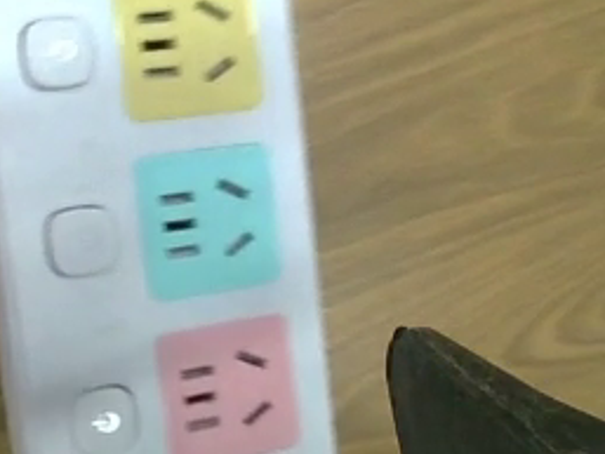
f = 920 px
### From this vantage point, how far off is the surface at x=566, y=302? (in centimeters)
30.7 centimeters

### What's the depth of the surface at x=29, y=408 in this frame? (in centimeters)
19.9 centimeters

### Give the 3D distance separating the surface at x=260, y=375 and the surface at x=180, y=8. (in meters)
0.089 meters

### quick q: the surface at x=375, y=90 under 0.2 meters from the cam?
no

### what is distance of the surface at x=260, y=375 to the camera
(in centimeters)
22.4 centimeters

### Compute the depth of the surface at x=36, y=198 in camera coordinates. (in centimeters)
19.7 centimeters

